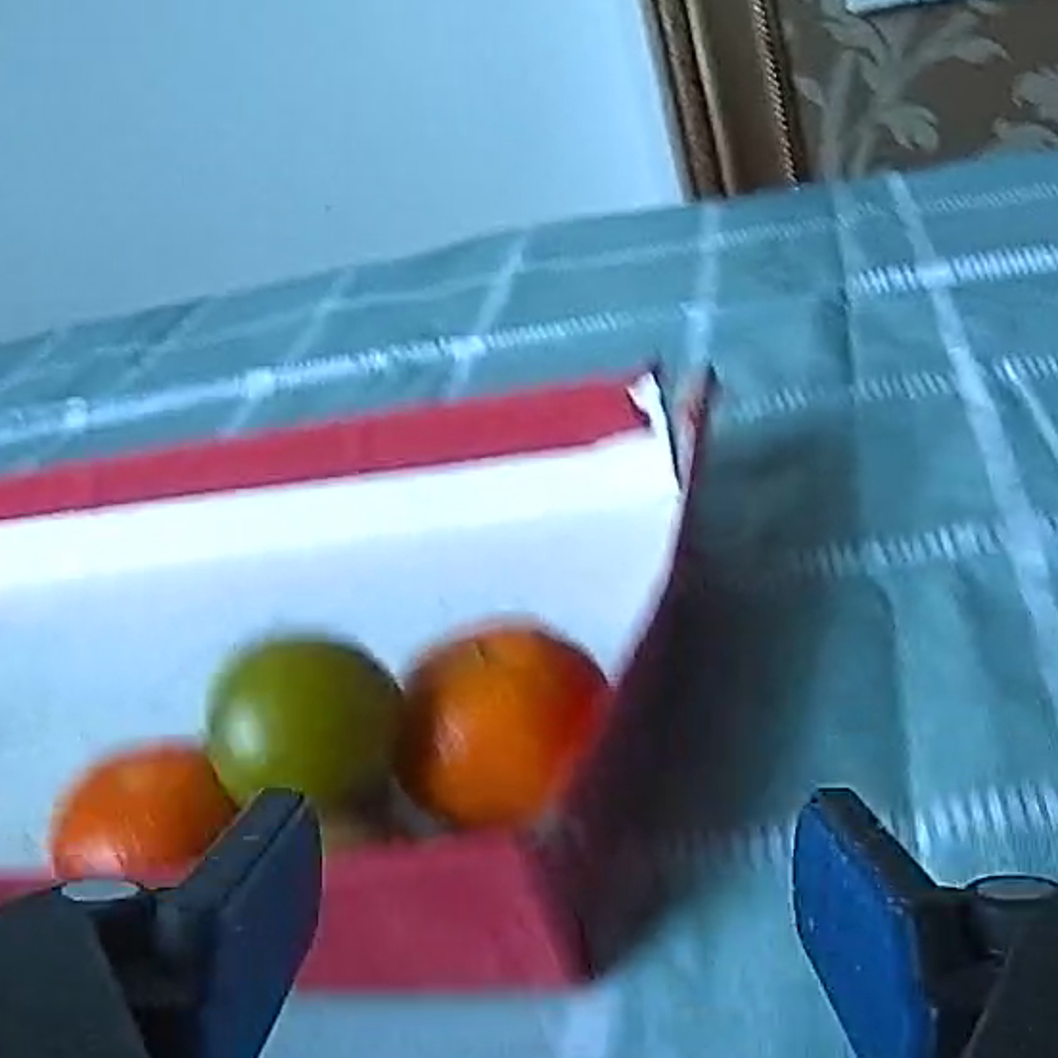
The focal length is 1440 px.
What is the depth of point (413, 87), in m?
0.92
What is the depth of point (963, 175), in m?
0.63
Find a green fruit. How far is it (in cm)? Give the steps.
Location: (307, 727)
Edge pixels: (208, 708), (399, 739)
Size in the image = √((399 − 208)² + (739 − 708)²) = 193 px
Physical size ≈ 3.4 cm
Distance from the camera = focal length × physical size ÷ size in the image = 1440 × 3.4 ÷ 193 = 25.4 cm
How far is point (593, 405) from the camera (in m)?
0.38
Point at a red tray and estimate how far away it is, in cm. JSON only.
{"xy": [460, 919], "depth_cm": 21.9}
